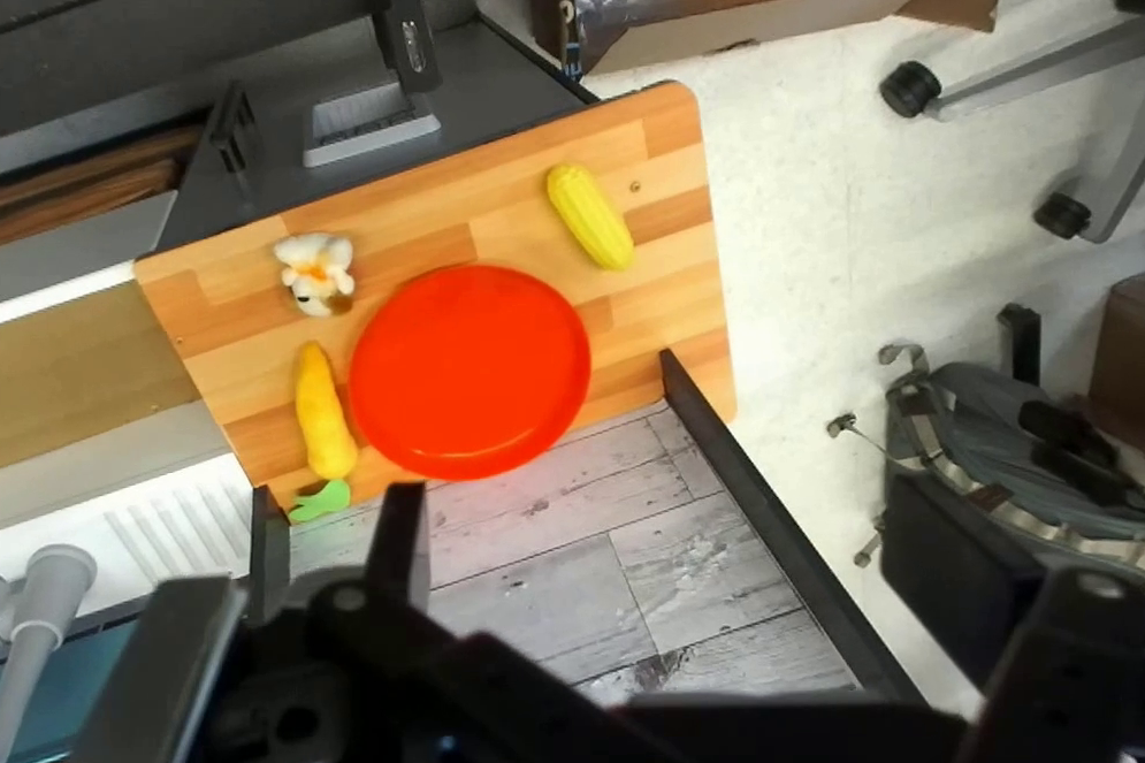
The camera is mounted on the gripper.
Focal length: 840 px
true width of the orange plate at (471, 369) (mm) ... 180
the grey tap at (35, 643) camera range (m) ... 0.60
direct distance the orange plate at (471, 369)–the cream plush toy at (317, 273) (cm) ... 14
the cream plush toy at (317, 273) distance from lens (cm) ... 55
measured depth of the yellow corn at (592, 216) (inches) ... 23
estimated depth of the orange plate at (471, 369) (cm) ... 63
